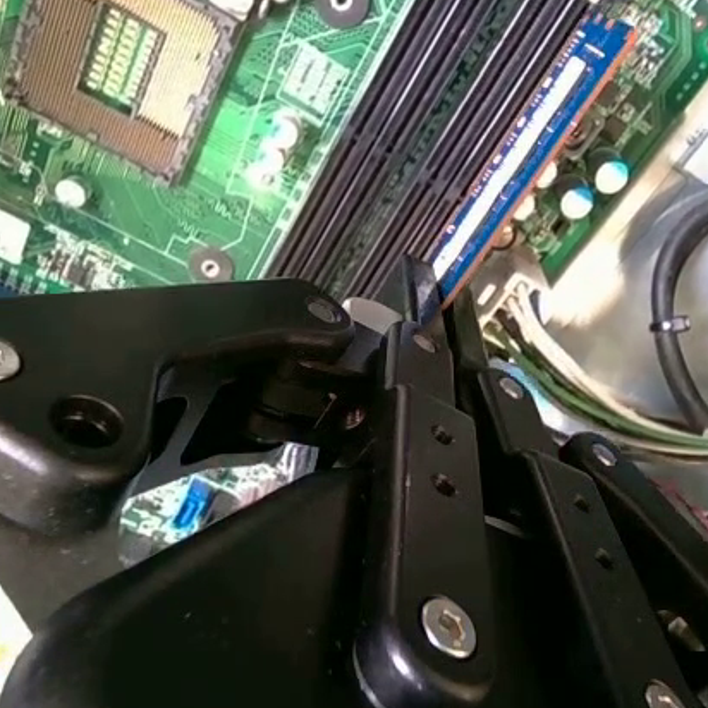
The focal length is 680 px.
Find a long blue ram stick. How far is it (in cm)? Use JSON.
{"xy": [600, 43], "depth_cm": 13.6}
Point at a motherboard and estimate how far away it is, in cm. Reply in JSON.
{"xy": [88, 112], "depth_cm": 16.2}
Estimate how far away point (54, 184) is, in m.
0.172
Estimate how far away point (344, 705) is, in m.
0.060
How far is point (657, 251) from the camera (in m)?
0.188
